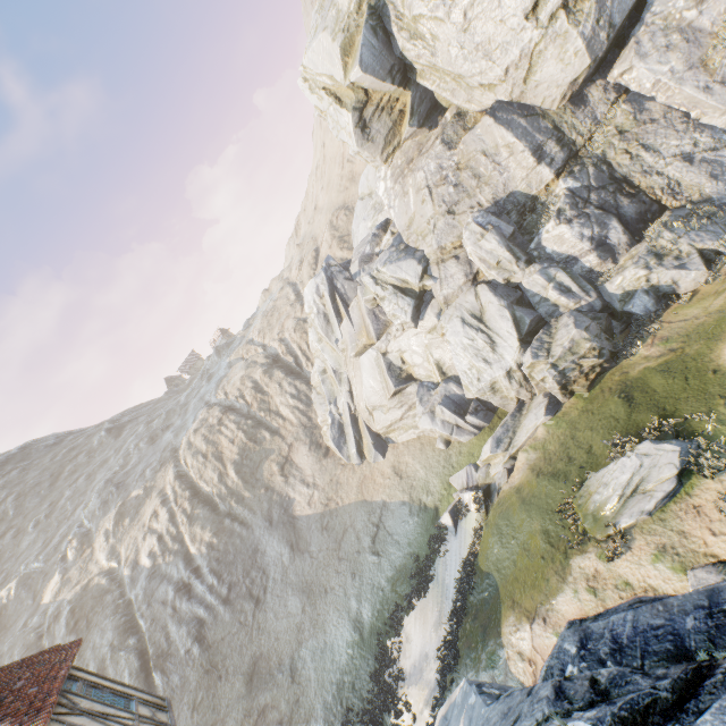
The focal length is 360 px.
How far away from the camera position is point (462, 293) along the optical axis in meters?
21.6

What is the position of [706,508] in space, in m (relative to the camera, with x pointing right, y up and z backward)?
(8.76, -3.72, -9.27)

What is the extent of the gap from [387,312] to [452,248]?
5.89m

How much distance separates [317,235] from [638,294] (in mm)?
46613

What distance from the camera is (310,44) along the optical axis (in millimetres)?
23266

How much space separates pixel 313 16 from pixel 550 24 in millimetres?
16472

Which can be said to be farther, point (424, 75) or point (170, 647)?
point (170, 647)

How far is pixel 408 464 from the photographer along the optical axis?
79.4 feet

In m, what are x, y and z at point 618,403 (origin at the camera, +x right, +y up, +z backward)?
(9.59, -1.51, -13.61)

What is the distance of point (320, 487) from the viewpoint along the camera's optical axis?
29.5 meters

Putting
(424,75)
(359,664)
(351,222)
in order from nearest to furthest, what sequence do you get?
1. (359,664)
2. (424,75)
3. (351,222)

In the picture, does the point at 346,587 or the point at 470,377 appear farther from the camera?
the point at 346,587

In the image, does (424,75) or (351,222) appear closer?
(424,75)

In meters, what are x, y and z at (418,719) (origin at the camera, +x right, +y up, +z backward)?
(2.23, -14.47, -14.73)

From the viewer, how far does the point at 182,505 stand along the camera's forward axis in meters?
38.2

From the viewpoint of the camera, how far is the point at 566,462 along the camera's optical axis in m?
14.0

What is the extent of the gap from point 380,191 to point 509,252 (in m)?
12.7

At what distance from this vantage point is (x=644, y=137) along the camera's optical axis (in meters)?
16.0

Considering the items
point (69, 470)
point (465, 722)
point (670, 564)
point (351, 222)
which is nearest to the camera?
point (465, 722)

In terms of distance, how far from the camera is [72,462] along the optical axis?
78500 millimetres

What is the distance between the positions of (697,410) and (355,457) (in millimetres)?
21125

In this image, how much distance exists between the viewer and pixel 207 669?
24438 millimetres

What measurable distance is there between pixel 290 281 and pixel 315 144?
106 feet
